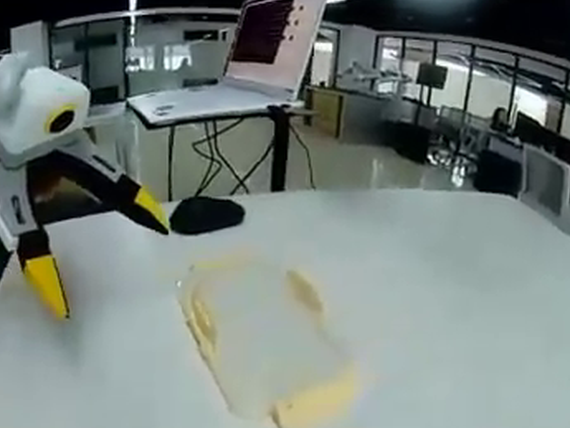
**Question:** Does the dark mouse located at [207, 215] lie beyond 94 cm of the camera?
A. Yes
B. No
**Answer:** B. No

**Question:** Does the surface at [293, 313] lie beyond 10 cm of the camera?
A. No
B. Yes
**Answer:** B. Yes

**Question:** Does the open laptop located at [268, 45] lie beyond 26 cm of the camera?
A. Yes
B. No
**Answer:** A. Yes

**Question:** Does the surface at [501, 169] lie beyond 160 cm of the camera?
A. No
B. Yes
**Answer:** B. Yes

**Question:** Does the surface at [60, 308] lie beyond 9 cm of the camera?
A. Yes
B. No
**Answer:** A. Yes

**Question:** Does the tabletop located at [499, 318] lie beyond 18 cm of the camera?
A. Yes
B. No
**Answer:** A. Yes

